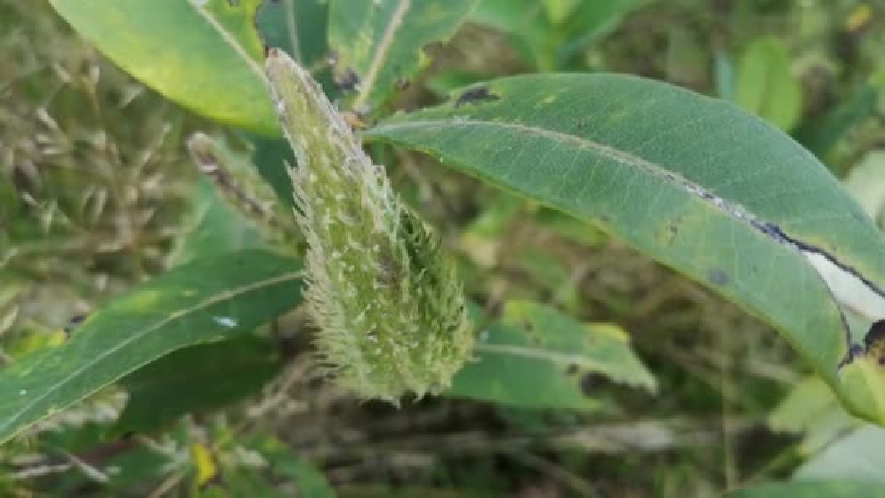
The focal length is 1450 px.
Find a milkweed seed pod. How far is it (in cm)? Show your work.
Pixel: (366, 257)
Opposite edges: (278, 50), (424, 393)
Size in the image = sqrt((424 - 278)**2 + (393 - 50)**2) = 373 px
True size ~ 9.2 cm
Distance = focal length * true size / size in the image = 1450 * 9.2 / 373 = 35.8 cm
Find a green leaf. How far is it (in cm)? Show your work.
Pixel: (548, 360)
Opposite edges: (456, 374), (638, 358)
Size in the image = sqrt((638 - 456)**2 + (374 - 358)**2) = 183 px
True size ~ 6.2 cm
Distance = focal length * true size / size in the image = 1450 * 6.2 / 183 = 49.1 cm
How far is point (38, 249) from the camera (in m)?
0.57
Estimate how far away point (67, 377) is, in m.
0.37
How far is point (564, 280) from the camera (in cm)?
64.5
